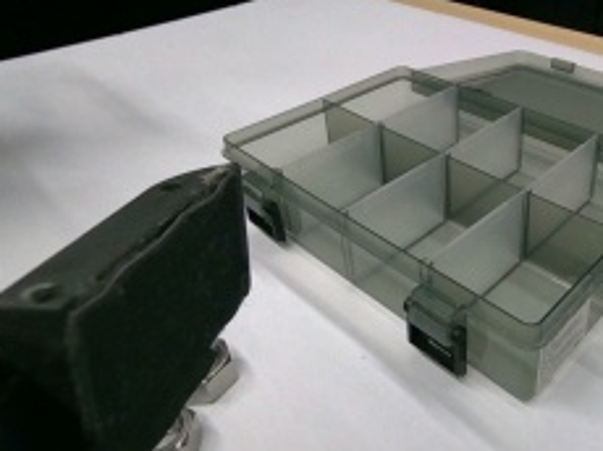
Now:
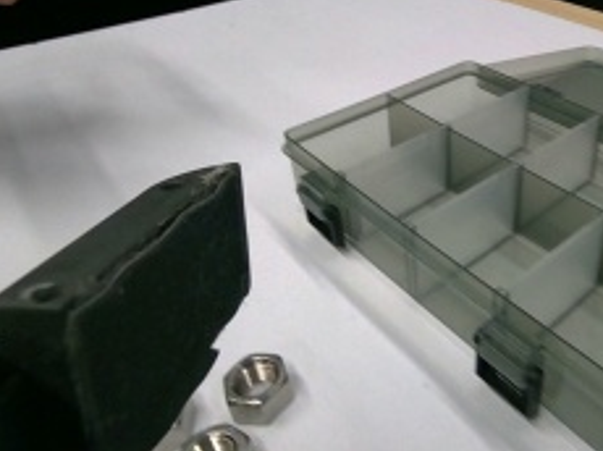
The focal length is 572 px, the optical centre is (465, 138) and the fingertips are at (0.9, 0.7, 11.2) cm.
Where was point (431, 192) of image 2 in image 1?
[368, 186]
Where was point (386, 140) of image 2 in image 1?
[323, 140]
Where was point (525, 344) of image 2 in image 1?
[448, 305]
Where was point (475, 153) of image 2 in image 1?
[407, 147]
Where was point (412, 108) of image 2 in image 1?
[348, 111]
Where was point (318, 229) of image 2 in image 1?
[258, 225]
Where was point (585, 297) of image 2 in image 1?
[512, 271]
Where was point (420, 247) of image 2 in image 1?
[353, 230]
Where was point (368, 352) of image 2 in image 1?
[309, 333]
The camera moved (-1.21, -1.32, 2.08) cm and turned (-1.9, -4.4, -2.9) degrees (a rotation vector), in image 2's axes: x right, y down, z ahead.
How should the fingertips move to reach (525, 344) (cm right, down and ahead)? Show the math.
In image 1: (448, 305)
Lens distortion: small
Corrected for the turn = (448, 305) rotated by (1.9, 4.4, 2.9) degrees = (484, 285)
Disparity in y = 285 − 344 = -59 px
Pixels from centre = 285 − 138 = 147 px
Depth = (focal length × move down − pixels from centre × move ahead) / disparity = (572 × (-1.32) − 147 × 2.08) / (-59) = (-755.04 − 305.76) / (-59) = -1060.8 / (-59) = 18.0 cm
Right of the camera = (x − centre x) × depth / focal length = (525 − 465) × 18.0 / 572 = 1.9 cm
Down from the camera = (y − centre y) × depth / focal length = (344 − 138) × 18.0 / 572 = 6.5 cm
Offset = (right, down, depth) − fingertips = (1.9, 6.5, 18.0) − (0.9, 0.7, 11.2) = (1.0, 5.8, 6.8) cm
If I closed now, would that point be between the fingertips? no
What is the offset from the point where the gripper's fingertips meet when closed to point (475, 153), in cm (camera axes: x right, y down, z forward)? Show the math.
In image 1: (407, 147)
Lens distortion: small
Corrected for the turn = (407, 147) rotated by (1.9, 4.4, 2.9) degrees = (451, 126)
Disparity in y = 126 − 153 = -27 px
Pixels from centre = 126 − 138 = -12 px
Depth = (focal length × move down − pixels from centre × move ahead) / disparity = (572 × (-1.32) − (-12) × 2.08) / (-27) = (-755.04 − (-24.96)) / (-27) = -730.08 / (-27) = 27.0 cm
Right of the camera = (x − centre x) × depth / focal length = (475 − 465) × 27.0 / 572 = 0.5 cm
Down from the camera = (y − centre y) × depth / focal length = (153 − 138) × 27.0 / 572 = 0.7 cm
Offset = (right, down, depth) − fingertips = (0.5, 0.7, 27.0) − (0.9, 0.7, 11.2) = (-0.4, 0.0, 15.8) cm
If I closed now, would that point be between the fingertips? no
